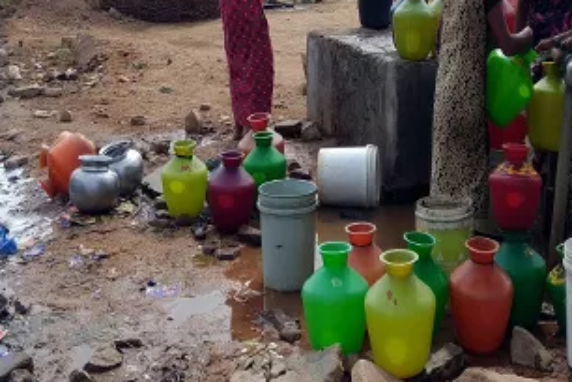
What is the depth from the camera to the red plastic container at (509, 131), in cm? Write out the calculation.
Opposite edges: (487, 131), (527, 131)
Actual size parallel to the image plane ≈ 22.1 cm
Size in the image = 527 − 487 = 40 px
Focal length ≈ 920 px
Distance = focal length × actual size / size in the image = 920 × 22.1 / 40 = 508.3 cm
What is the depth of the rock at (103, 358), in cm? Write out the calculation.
Opposite edges: (84, 366), (122, 358)
Actual size parallel to the image plane ≈ 17.5 cm
Size in the image = √((122 − 84)² + (366 − 358)²) = 39 px
Distance = focal length × actual size / size in the image = 920 × 17.5 / 39 = 412.8 cm
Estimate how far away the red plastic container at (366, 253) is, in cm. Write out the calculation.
Opposite edges: (360, 221), (371, 286)
Actual size parallel to the image plane ≈ 28.9 cm
Size in the image = √((371 − 360)² + (286 − 221)²) = 66 px
Distance = focal length × actual size / size in the image = 920 × 28.9 / 66 = 402.8 cm
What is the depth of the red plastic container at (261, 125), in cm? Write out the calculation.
Opposite edges: (238, 143), (285, 143)
Actual size parallel to the image plane ≈ 30.7 cm
Size in the image = 285 − 238 = 47 px
Distance = focal length × actual size / size in the image = 920 × 30.7 / 47 = 600.9 cm
